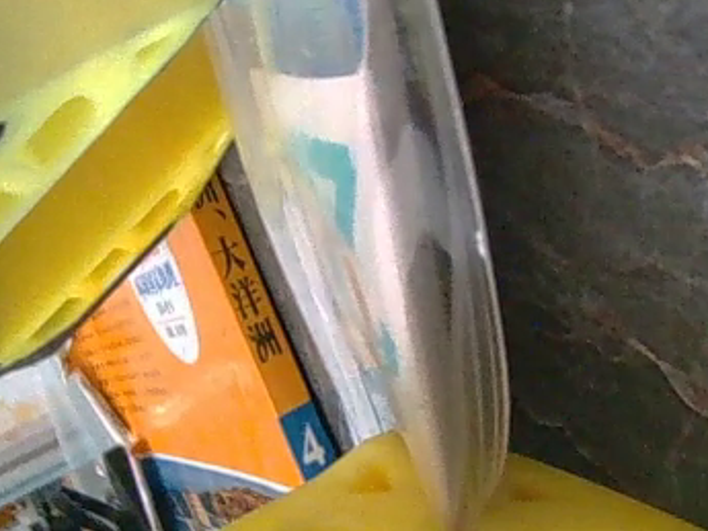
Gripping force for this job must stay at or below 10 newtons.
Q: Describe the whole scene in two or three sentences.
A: A book with an orange cover and spine lies beside a clear, curved plastic item with white and teal showing through it, on a dark stone-like surface with pale veins. Yellow gripper fingers with holes reach in from the upper left and the bottom. At the lower left there is some clear plastic with dark items by it.
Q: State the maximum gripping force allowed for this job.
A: The maximum gripping force allowed is 10 newtons.
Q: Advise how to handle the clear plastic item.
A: Grip it gently to avoid crushing it.
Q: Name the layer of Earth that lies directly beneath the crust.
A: The mantle.
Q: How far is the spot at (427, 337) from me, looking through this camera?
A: approximately 79 millimeters
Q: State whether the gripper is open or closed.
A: Open, with its fingers apart.
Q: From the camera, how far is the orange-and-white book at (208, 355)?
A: approximately 185 millimeters
